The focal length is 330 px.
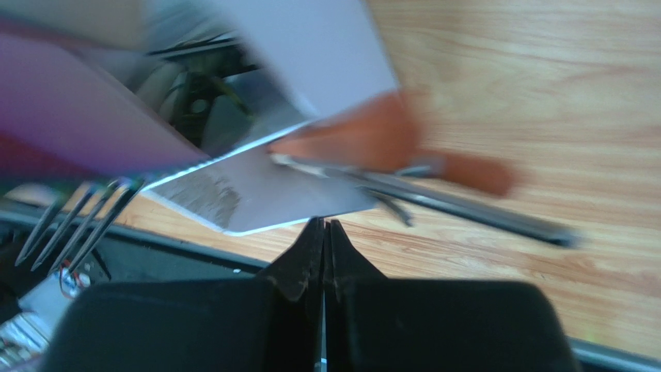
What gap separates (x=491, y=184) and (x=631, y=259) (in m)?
0.089

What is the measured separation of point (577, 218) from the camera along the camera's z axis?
0.182 m

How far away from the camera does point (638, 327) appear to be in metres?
0.212

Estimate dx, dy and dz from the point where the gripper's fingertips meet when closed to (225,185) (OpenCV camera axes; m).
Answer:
(-0.054, -0.017, 0.032)

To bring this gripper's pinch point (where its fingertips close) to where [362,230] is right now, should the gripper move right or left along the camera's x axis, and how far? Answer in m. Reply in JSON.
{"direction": "right", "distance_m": 0.027}

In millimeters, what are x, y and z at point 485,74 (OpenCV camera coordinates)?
(75, -52, 156)

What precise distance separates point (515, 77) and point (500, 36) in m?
0.020

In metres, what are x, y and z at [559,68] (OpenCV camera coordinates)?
(0.102, -0.051, 0.145)

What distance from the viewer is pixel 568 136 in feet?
0.523

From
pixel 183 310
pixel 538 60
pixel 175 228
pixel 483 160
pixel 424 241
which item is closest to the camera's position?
pixel 183 310

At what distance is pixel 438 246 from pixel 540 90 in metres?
0.115

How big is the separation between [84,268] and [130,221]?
6.17 inches

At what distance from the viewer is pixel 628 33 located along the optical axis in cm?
13.1

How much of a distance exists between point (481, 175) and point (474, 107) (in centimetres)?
4.1

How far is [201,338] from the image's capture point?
3.0cm

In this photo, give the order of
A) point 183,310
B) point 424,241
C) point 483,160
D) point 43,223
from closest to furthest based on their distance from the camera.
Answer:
point 183,310
point 483,160
point 424,241
point 43,223

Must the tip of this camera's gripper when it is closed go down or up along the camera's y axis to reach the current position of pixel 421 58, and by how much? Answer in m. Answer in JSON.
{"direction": "up", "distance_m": 0.079}

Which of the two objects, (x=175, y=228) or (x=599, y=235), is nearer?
(x=599, y=235)

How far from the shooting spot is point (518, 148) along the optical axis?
171mm

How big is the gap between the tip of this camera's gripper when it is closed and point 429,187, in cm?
8.2

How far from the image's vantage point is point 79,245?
403mm

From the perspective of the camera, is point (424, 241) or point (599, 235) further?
point (424, 241)

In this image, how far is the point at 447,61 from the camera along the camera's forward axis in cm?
15.8

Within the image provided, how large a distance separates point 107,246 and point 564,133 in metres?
0.450

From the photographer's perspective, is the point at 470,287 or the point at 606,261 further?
the point at 606,261

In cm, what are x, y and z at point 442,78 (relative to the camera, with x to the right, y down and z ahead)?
(5.7, -5.2, 16.3)

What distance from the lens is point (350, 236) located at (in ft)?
0.815
